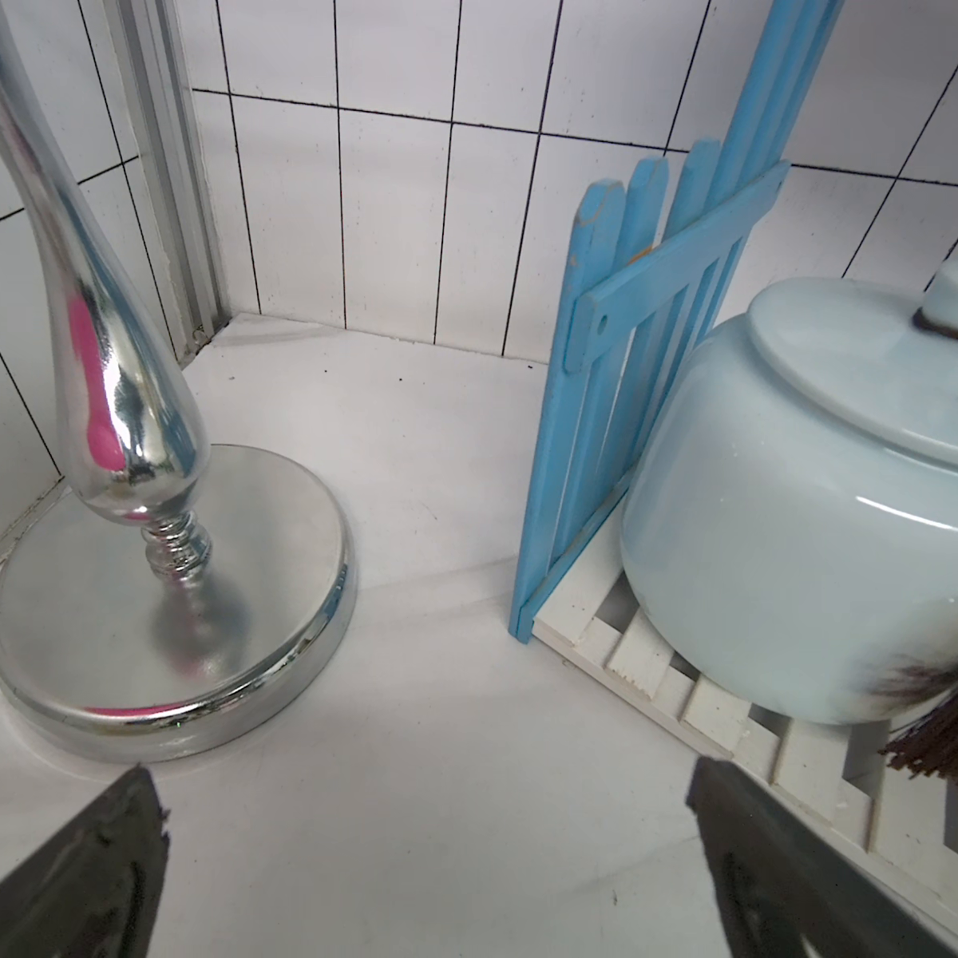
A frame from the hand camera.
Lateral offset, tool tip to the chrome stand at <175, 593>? Left 0.098 meters.
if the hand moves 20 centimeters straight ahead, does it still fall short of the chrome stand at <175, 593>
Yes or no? No.
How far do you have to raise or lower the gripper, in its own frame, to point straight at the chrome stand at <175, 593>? Down 0.049 meters.
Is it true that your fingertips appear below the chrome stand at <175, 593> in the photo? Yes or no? Yes.
